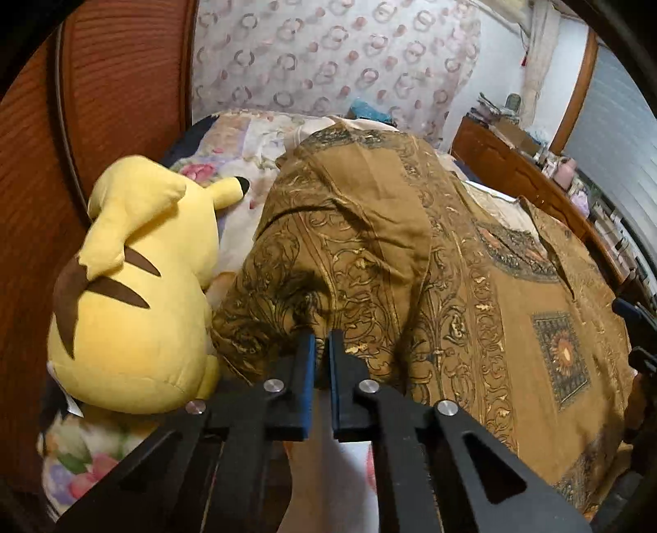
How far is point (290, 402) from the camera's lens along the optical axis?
72mm

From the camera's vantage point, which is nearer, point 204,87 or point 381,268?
point 381,268

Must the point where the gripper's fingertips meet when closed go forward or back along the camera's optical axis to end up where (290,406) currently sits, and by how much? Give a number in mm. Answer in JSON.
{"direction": "back", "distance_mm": 61}

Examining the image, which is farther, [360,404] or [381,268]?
[381,268]

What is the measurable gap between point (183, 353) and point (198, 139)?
2.592 ft

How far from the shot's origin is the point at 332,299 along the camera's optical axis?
114 mm

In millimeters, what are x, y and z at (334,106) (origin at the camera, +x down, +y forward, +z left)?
(-1264, 1601, -98)

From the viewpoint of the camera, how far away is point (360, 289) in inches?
4.76

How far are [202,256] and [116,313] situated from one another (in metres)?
0.175

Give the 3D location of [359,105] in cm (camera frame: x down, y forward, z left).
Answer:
(-125.9, 157.0, -28.3)

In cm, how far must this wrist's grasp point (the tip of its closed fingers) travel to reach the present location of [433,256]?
7.8

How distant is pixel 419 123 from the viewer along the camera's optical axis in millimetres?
1687

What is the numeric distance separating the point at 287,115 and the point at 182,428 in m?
1.343

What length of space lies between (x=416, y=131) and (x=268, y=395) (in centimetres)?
221.4

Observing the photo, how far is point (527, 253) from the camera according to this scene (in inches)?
8.71

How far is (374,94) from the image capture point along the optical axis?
1.532m

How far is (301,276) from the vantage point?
11.8cm

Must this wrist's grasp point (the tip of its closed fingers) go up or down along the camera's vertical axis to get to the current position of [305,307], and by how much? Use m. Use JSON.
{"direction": "up", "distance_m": 0.020}

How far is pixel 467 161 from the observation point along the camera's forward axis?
1.705 m

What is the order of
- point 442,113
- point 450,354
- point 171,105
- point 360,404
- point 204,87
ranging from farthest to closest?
1. point 442,113
2. point 204,87
3. point 171,105
4. point 450,354
5. point 360,404

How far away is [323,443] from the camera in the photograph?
0.093 metres

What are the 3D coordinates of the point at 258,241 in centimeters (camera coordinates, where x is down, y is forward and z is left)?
(-1.9, 13.6, 3.5)

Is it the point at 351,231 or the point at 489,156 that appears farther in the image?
the point at 489,156

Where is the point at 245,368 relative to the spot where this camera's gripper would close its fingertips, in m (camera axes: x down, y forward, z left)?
(0.017, 0.000, 0.042)

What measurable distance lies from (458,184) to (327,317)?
10.21 inches

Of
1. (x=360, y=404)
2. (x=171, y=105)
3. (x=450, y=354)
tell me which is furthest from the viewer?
(x=171, y=105)

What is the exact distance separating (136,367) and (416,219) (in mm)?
258
